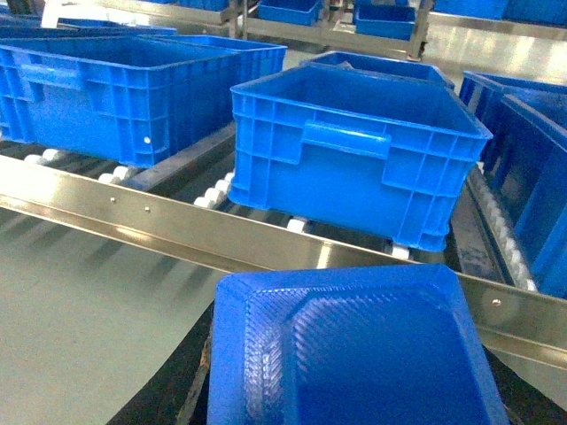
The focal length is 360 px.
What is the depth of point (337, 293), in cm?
6.7
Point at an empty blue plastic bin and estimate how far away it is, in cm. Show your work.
Location: (353, 158)
Endpoints: (233, 110), (469, 169)
Span in pixels = sqrt((469 - 233)^2 + (169 - 110)^2) = 243 px
True span: about 29.7 cm
Depth = focal length * true span / span in pixels = 360 * 29.7 / 243 = 44.0 cm
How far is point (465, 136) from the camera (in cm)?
39.1
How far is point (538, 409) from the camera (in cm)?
6.3
